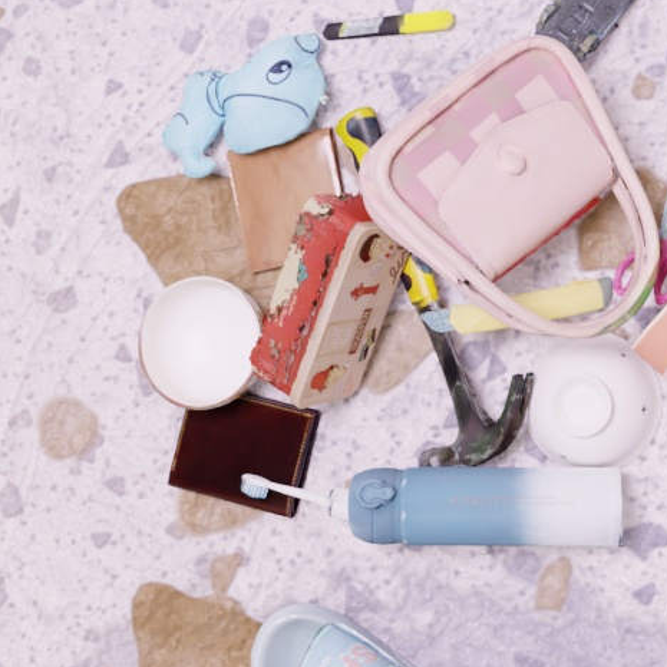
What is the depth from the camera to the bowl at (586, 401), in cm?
107.6
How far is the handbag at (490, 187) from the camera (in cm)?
103.6
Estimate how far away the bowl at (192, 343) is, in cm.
115.0
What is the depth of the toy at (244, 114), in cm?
117.3
